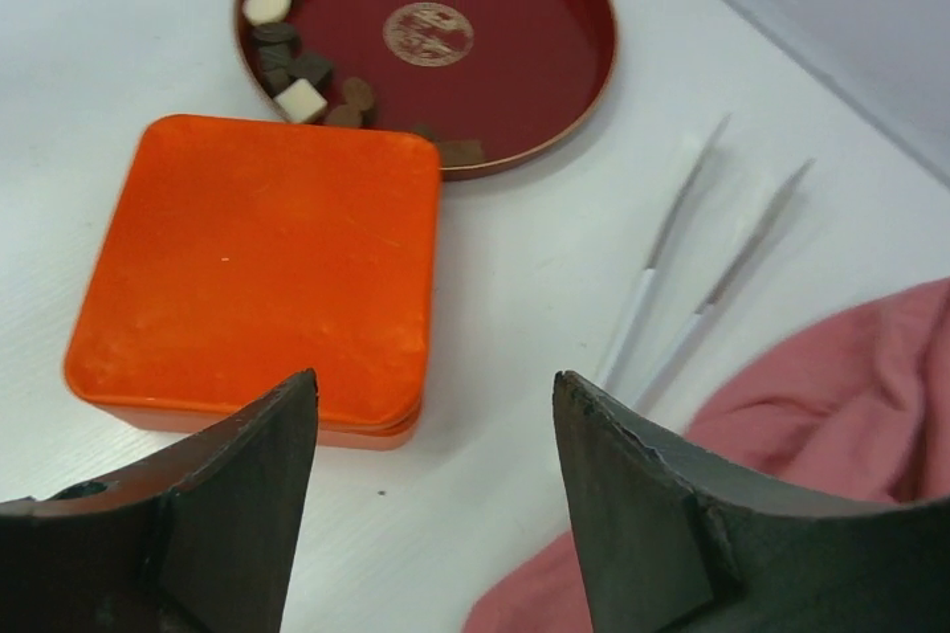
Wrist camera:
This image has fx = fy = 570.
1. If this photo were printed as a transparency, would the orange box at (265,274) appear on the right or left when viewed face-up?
left
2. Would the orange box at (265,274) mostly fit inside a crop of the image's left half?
yes
